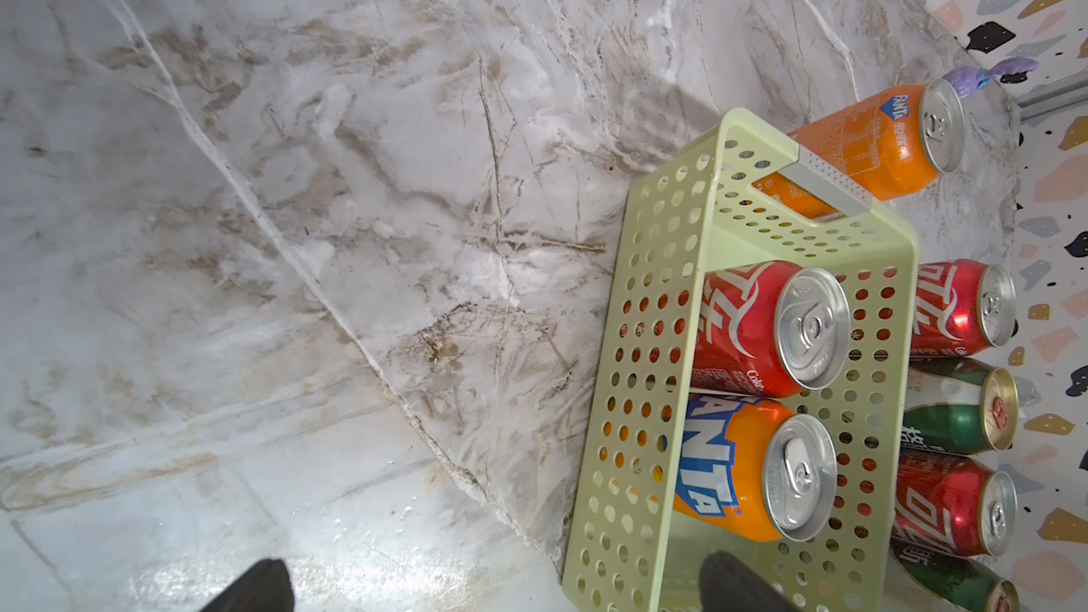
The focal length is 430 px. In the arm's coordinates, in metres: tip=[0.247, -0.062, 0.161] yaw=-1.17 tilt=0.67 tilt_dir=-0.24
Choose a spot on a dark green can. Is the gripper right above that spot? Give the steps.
Dark green can: at (962, 395)
Spot straight below the gripper: (376, 449)
Offset right in the image ≈ 0.368 m
Offset up in the image ≈ 0.023 m
Image right, in the arm's axes = (cos(yaw), sin(yaw)) = (cos(-1.17), sin(-1.17)) = (0.390, -0.921)
Image up, in the arm's axes = (-sin(yaw), cos(yaw)) = (0.921, 0.390)
Move = offset right * image right + offset up * image up = 0.368 * (0.390, -0.921) + 0.023 * (0.921, 0.390) = (0.165, -0.330) m
Goal = tip + move = (0.247, -0.062) + (0.165, -0.330) = (0.412, -0.392) m
Length of the move = sqrt(0.165^2 + (-0.330)^2) = 0.369 m
Lined up (within 0.02 m)? 0.369 >= 0.02, so no
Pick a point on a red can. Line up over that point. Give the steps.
Red can: at (957, 501)
Spot straight below the gripper: (376, 449)
Offset right in the image ≈ 0.366 m
Offset up in the image ≈ -0.043 m
Image right, in the arm's axes = (cos(yaw), sin(yaw)) = (cos(-1.17), sin(-1.17)) = (0.390, -0.921)
Image up, in the arm's axes = (-sin(yaw), cos(yaw)) = (0.921, 0.390)
Move = offset right * image right + offset up * image up = 0.366 * (0.390, -0.921) + (-0.043) * (0.921, 0.390) = (0.103, -0.354) m
Goal = tip + move = (0.247, -0.062) + (0.103, -0.354) = (0.350, -0.416) m
Length of the move = sqrt(0.103^2 + (-0.354)^2) = 0.369 m
Lined up before moving (within 0.02 m)? 0.369 >= 0.02, so no
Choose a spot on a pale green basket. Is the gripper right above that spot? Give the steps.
Pale green basket: at (701, 222)
Spot straight below the gripper: (376, 449)
Offset right in the image ≈ 0.150 m
Offset up in the image ≈ 0.113 m
Image right, in the arm's axes = (cos(yaw), sin(yaw)) = (cos(-1.17), sin(-1.17)) = (0.390, -0.921)
Image up, in the arm's axes = (-sin(yaw), cos(yaw)) = (0.921, 0.390)
Move = offset right * image right + offset up * image up = 0.150 * (0.390, -0.921) + 0.113 * (0.921, 0.390) = (0.163, -0.094) m
Goal = tip + move = (0.247, -0.062) + (0.163, -0.094) = (0.410, -0.156) m
Length of the move = sqrt(0.163^2 + (-0.094)^2) = 0.188 m
Lined up (within 0.02 m)? 0.188 >= 0.02, so no
